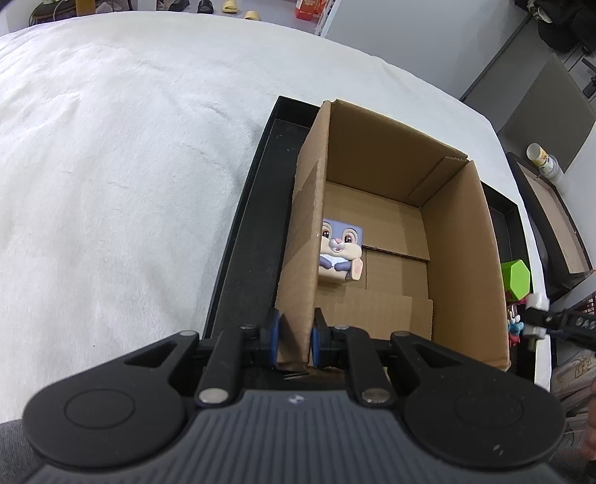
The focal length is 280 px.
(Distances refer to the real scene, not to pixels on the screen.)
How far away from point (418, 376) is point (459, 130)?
560 mm

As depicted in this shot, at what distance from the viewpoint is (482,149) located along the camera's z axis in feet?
1.475

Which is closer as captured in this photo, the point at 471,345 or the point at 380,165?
the point at 471,345

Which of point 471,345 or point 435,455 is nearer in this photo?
point 435,455

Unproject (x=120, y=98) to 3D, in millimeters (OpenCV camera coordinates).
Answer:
(-220, -190, 261)

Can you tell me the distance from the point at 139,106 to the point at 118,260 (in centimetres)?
19.9

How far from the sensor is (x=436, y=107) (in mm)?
459

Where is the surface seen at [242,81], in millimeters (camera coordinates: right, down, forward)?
(-71, -229, 326)

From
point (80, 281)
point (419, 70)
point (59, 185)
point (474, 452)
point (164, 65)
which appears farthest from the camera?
point (419, 70)

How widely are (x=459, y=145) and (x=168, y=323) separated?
0.518 m

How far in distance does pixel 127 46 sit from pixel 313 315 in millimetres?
521

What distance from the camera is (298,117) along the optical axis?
294 mm

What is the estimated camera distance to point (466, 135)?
447mm

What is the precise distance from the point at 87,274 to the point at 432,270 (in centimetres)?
30.6

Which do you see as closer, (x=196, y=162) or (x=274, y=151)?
(x=196, y=162)

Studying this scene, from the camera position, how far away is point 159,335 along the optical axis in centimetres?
17.7

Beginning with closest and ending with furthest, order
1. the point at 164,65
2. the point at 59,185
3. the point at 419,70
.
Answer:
the point at 59,185
the point at 164,65
the point at 419,70

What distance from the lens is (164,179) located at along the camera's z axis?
22.8 centimetres

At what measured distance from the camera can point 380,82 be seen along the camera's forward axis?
0.434 metres

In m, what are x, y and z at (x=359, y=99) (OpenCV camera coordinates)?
(0.100, -0.233, 0.381)

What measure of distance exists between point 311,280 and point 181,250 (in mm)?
123

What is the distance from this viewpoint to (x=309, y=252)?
14.2 centimetres

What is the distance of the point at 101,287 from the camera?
0.578ft
